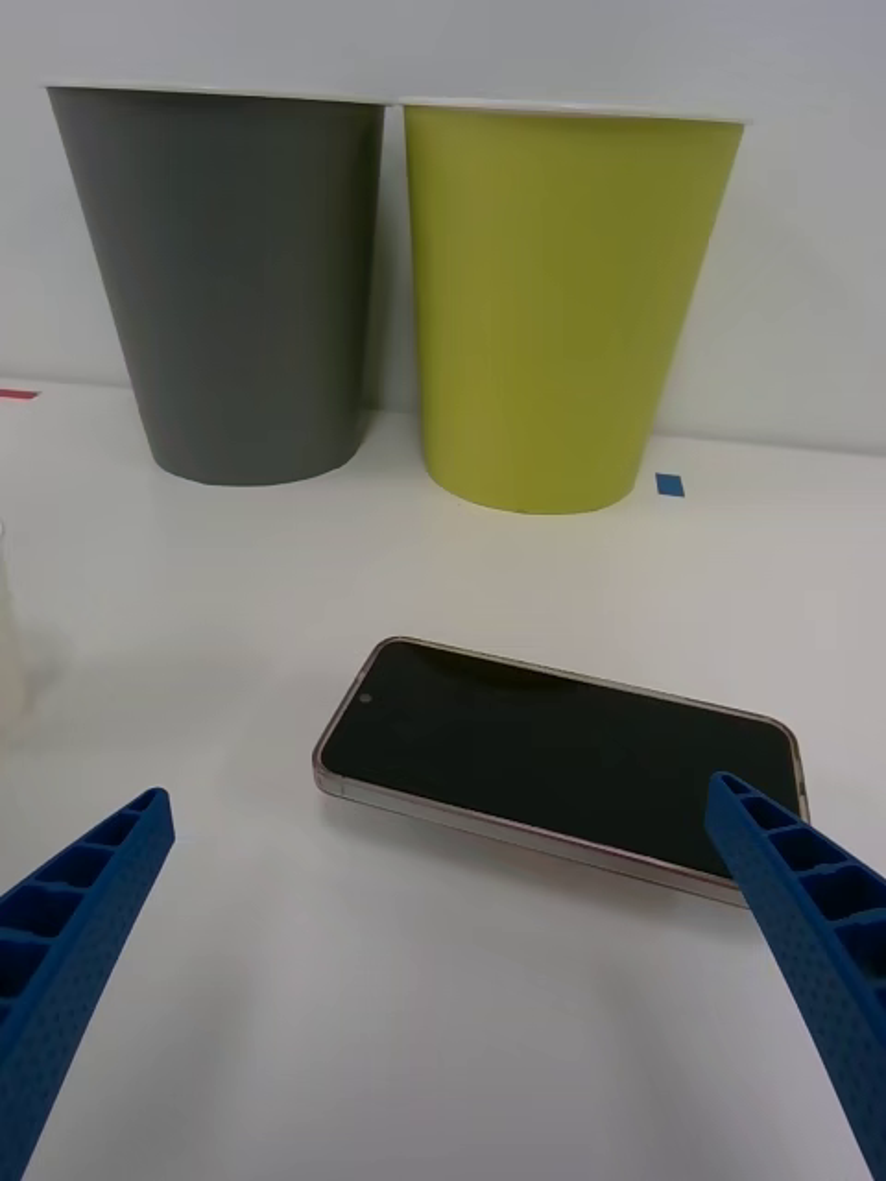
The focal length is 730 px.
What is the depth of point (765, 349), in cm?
57.1
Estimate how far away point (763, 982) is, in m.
0.225
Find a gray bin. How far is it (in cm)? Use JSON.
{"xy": [229, 298], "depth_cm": 42.6}
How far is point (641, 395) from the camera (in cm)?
45.6
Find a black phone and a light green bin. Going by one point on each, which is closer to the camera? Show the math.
Black phone: at (556, 748), depth ≈ 25.3 cm
Light green bin: at (556, 316), depth ≈ 40.6 cm
Comparison: 25.3 < 40.6
Closer: black phone
